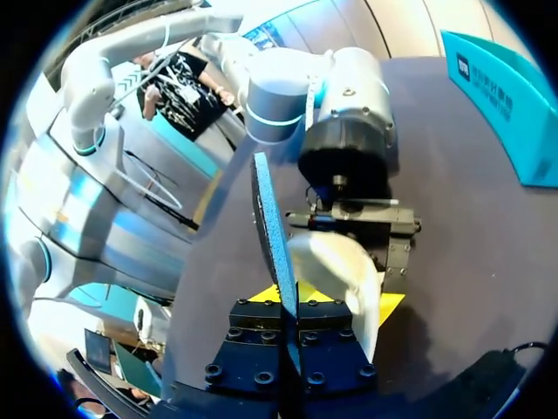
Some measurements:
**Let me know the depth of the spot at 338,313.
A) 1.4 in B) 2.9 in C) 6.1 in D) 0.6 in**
B

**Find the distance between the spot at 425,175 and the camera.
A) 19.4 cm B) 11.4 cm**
A

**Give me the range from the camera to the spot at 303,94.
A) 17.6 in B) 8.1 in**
B

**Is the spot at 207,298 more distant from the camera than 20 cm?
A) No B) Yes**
B

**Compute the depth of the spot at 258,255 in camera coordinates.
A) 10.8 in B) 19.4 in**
A

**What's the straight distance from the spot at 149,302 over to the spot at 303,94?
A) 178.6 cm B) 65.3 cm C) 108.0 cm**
A

